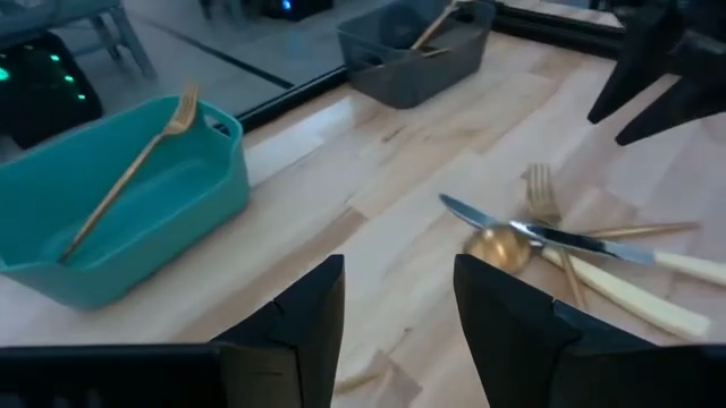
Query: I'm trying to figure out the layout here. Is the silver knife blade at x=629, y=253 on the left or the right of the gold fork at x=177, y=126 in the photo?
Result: Right.
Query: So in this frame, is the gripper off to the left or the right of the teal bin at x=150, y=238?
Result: Right.
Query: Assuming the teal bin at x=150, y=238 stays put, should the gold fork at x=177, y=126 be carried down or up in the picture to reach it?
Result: Down.
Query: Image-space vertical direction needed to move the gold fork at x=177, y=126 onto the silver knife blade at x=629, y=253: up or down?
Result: Down.
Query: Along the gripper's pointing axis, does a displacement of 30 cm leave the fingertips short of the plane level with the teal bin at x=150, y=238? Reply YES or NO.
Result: NO.
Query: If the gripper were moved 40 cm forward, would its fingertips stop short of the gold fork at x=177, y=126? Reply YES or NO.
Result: NO.
